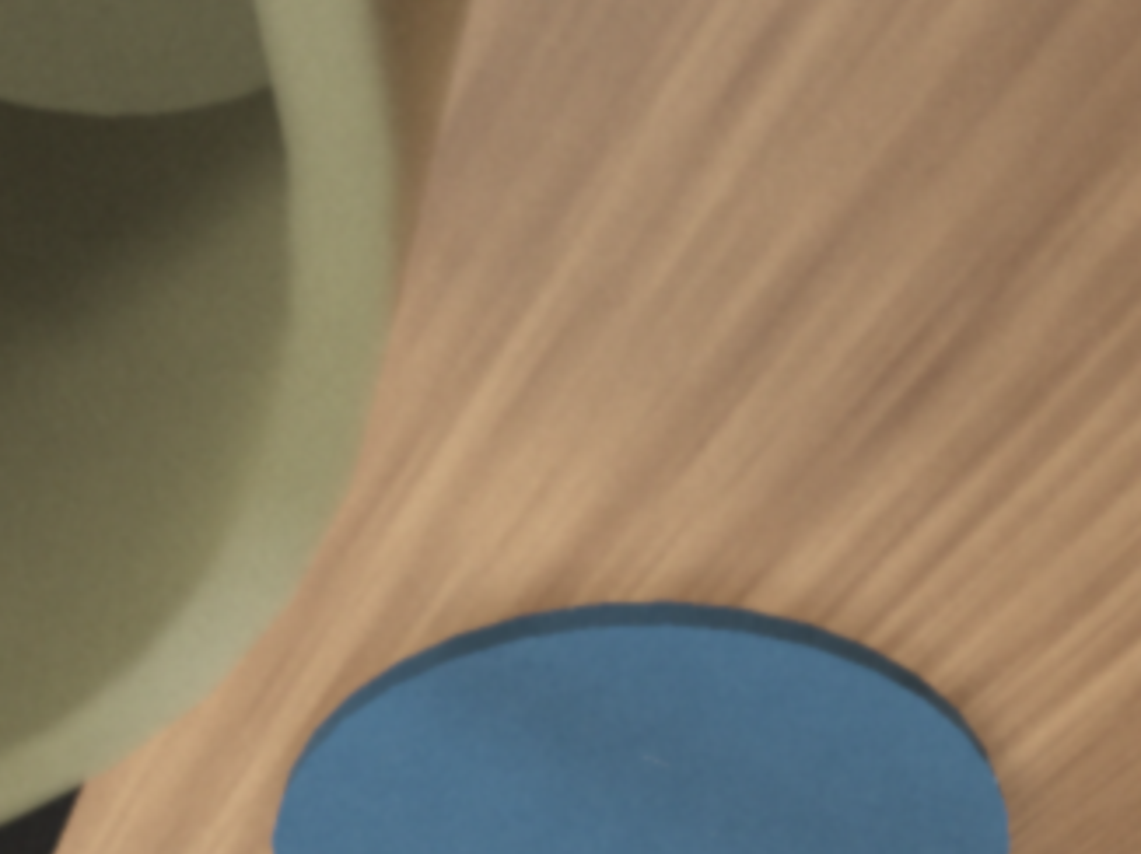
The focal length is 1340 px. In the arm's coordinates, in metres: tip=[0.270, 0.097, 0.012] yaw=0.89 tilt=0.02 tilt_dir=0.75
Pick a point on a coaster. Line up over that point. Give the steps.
Coaster: pixel (638, 834)
Going straight down, the gripper lands at: (619, 499)
Gap right in the image ≈ 0.004 m
Gap up in the image ≈ -0.056 m
Image right, in the arm's axes = (cos(yaw), sin(yaw)) = (cos(0.89), sin(0.89)) = (0.629, 0.777)
Image up, in the arm's axes = (-sin(yaw), cos(yaw)) = (-0.777, 0.629)
Move = gap right × image right + gap up × image up = 0.004 × (0.629, 0.777) + (-0.056) × (-0.777, 0.629) = (0.046, -0.032) m
Target = tip + move = (0.270, 0.097) + (0.046, -0.032) = (0.316, 0.065) m
Length of the move = √(0.046² + (-0.032)²) = 0.056 m
Already lined up (within 0.02 m)? 0.056 ≥ 0.02, so no
